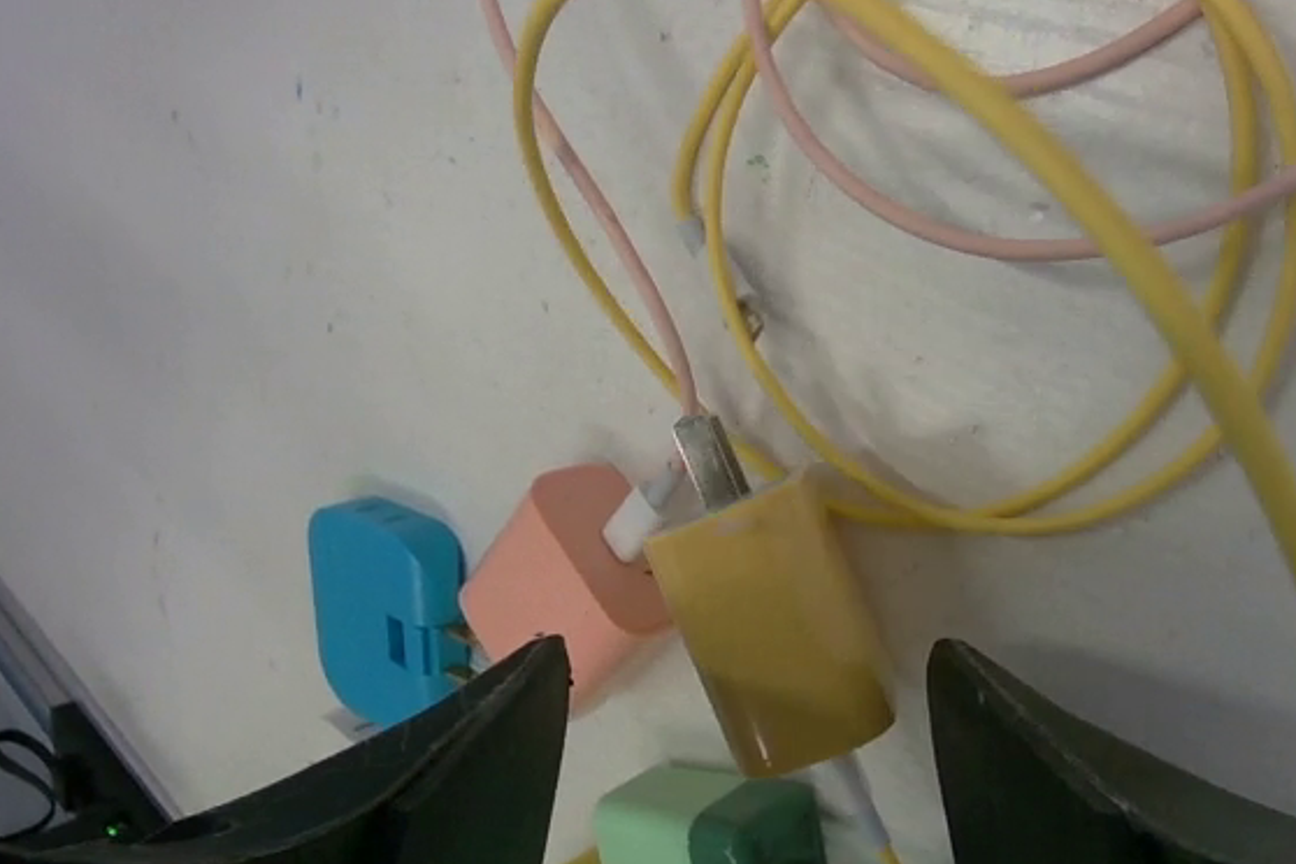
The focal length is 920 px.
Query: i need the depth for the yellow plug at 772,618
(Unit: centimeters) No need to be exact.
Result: 14cm
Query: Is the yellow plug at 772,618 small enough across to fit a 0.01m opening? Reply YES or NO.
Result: NO
